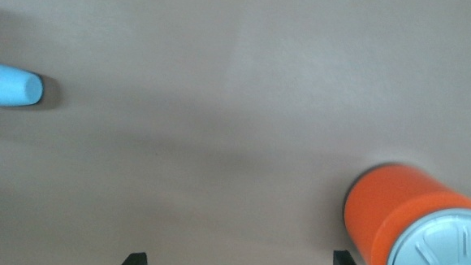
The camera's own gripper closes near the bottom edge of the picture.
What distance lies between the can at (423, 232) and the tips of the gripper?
309 mm.

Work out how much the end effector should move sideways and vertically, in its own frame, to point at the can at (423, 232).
212 mm to the right and 78 mm down.

